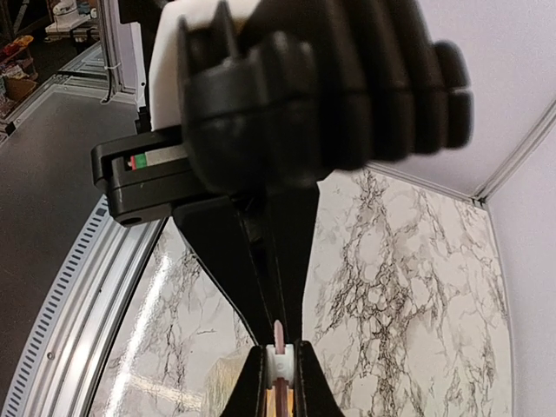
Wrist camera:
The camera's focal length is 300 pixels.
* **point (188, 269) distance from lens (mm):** 441
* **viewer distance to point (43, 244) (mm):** 412
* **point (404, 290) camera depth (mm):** 475
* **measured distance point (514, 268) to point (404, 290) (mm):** 319
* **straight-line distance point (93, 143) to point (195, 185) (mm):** 603
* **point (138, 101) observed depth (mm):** 654
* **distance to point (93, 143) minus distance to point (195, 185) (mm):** 467
